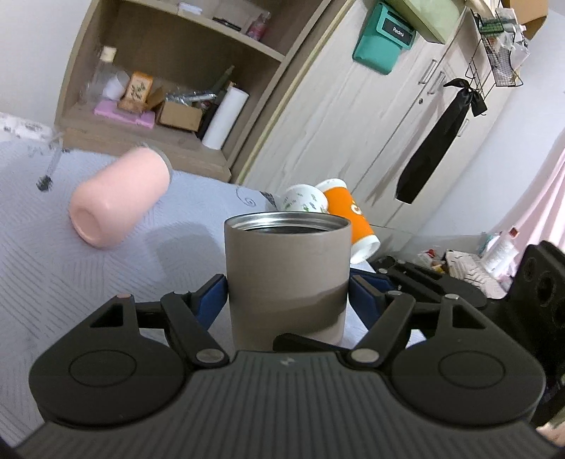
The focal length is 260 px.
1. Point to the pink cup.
(120, 201)
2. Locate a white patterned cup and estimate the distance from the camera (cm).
(305, 199), 36.7 centimeters
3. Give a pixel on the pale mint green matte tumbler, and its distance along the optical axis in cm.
This photo doesn't show any pale mint green matte tumbler.
